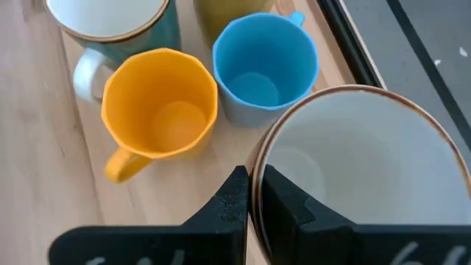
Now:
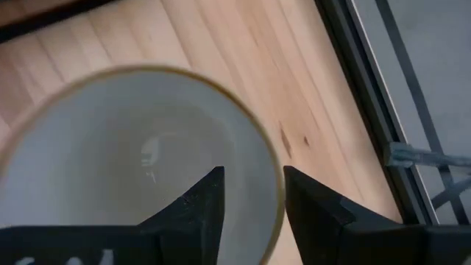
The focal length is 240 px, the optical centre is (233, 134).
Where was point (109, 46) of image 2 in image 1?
out of view
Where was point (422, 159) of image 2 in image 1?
out of view
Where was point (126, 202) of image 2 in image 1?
out of view
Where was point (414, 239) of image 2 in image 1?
on the gripper
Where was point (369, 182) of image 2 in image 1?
out of view
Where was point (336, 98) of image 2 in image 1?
out of view
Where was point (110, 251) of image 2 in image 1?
on the gripper
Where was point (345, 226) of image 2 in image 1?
on the gripper
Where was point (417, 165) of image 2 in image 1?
out of view
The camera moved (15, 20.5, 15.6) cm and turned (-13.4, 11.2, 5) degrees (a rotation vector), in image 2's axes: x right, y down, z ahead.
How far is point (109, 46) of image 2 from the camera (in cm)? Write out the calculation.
In image 1: out of view, so can't triangulate
Depth by eye: about 19.4 cm
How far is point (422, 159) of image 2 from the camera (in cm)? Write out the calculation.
In image 1: out of view, so can't triangulate
Depth by eye: about 24.0 cm
